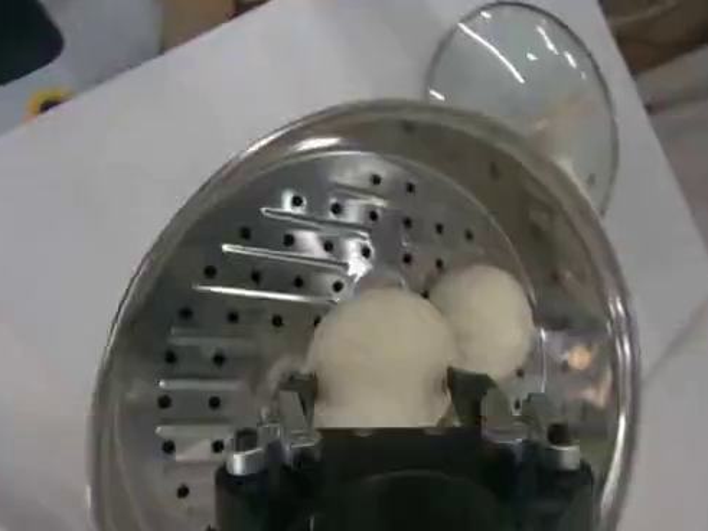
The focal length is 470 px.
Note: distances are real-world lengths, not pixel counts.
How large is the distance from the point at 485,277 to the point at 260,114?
0.843 ft

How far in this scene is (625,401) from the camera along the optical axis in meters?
0.280

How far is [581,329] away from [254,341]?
0.211 m

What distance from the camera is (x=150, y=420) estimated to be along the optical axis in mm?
231

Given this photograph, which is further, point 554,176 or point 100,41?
point 100,41

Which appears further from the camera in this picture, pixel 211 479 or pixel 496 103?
pixel 496 103

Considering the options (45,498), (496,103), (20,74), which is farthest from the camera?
(20,74)

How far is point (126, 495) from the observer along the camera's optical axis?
0.219m

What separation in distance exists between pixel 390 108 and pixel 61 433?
33.2cm

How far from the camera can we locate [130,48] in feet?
2.724

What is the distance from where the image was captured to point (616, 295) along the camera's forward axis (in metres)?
0.275

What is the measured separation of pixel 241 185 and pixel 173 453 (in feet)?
0.468

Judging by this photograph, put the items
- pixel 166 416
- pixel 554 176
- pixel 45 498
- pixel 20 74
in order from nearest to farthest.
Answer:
pixel 166 416, pixel 554 176, pixel 45 498, pixel 20 74

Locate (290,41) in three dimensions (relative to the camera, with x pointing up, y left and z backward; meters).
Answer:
(0.208, 0.059, -0.440)

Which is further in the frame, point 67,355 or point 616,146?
point 616,146

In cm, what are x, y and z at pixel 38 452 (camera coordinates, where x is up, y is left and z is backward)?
(-13.6, 23.0, -34.1)

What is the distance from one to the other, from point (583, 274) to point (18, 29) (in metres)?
0.876

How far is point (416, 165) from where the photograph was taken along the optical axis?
0.997ft

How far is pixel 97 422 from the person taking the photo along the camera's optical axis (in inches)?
6.55

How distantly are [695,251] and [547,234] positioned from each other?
0.524m

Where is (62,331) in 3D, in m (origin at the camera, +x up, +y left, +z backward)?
(-0.049, 0.217, -0.351)

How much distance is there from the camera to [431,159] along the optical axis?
0.301 meters

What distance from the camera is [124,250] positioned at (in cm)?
37.2
